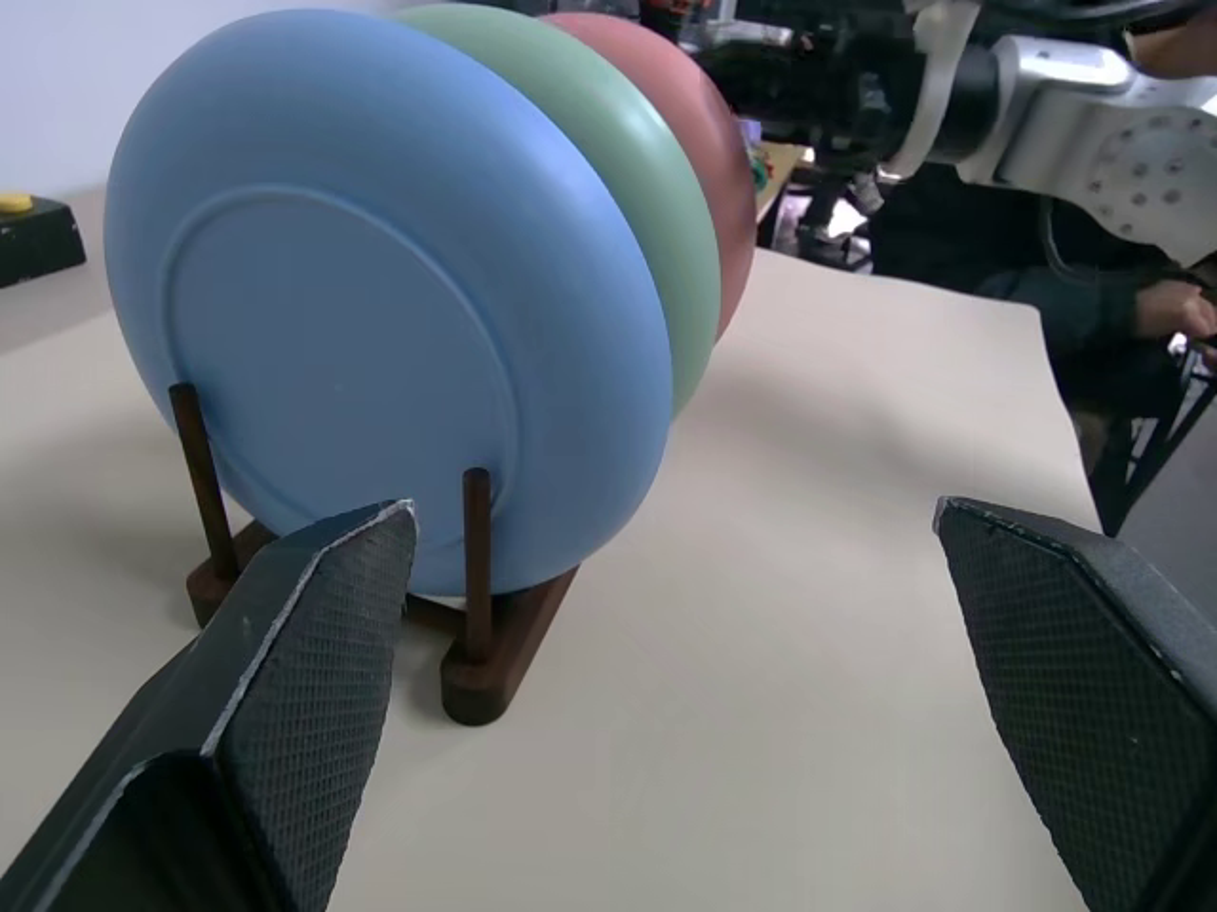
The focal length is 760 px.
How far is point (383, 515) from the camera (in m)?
0.090
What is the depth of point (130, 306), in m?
0.229
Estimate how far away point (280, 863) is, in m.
0.062
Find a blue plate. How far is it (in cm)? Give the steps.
Position in the image: (379, 285)
Edge pixels: (179, 59), (596, 547)
Apparent size = √((596 − 179)² + (547 − 59)²) = 642 px
Real size ≈ 17.2 cm
Depth = focal length × real size ÷ apparent size = 760 × 17.2 ÷ 642 = 20.4 cm
